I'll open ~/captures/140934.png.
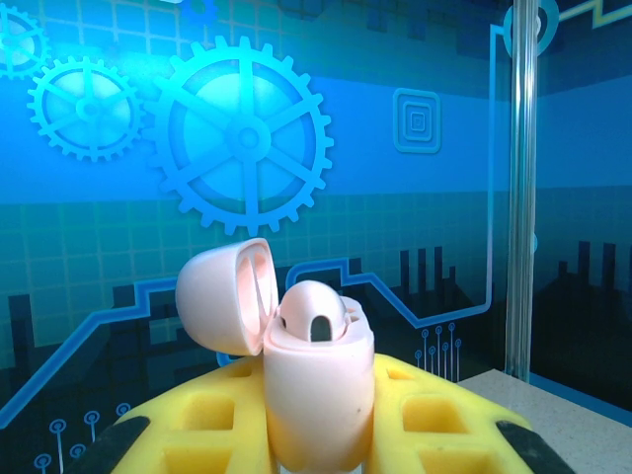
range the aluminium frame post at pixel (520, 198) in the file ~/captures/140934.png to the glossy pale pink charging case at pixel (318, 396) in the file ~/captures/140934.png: 89 cm
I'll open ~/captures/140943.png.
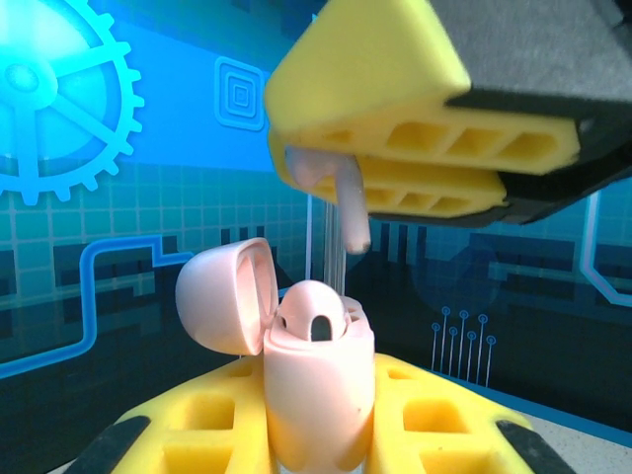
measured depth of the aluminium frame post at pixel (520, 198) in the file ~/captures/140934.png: 83 cm
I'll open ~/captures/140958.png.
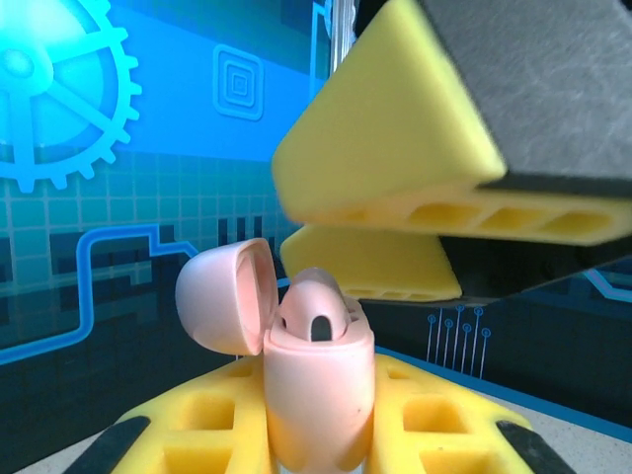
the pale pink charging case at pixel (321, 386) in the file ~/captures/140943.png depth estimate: 6 cm
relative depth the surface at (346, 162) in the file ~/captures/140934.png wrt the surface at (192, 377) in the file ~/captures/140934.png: 10 cm
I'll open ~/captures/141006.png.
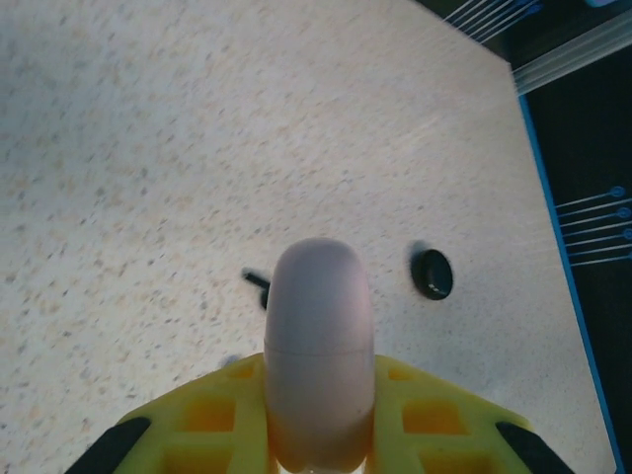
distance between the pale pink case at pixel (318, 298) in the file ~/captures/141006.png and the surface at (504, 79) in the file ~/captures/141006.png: 74 cm
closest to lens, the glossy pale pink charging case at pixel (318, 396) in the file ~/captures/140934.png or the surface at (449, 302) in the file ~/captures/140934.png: The glossy pale pink charging case at pixel (318, 396) in the file ~/captures/140934.png
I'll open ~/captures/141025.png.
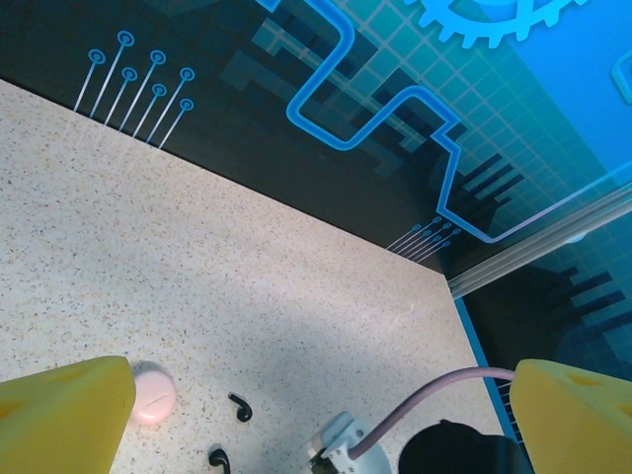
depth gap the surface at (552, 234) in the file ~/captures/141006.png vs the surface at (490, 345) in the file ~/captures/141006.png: 22 cm
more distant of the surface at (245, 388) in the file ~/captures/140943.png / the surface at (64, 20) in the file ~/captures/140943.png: The surface at (64, 20) in the file ~/captures/140943.png
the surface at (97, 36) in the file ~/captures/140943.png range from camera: 50 cm
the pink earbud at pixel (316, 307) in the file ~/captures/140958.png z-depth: 6 cm
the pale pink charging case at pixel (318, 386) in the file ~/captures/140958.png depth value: 6 cm
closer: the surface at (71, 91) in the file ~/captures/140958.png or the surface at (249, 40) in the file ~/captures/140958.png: The surface at (71, 91) in the file ~/captures/140958.png
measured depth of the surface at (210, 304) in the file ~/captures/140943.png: 7 cm
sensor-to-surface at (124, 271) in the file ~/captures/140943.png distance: 55 cm
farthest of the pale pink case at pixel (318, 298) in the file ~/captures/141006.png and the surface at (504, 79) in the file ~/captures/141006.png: The surface at (504, 79) in the file ~/captures/141006.png
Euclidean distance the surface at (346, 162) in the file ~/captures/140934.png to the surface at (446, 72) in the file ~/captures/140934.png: 29 cm
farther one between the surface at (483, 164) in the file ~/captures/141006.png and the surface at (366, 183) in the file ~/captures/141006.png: The surface at (483, 164) in the file ~/captures/141006.png
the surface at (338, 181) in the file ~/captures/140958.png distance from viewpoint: 6 cm
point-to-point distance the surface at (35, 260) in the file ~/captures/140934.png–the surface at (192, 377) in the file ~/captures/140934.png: 25 cm
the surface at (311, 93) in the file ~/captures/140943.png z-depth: 7 cm
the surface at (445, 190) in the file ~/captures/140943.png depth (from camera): 10 cm
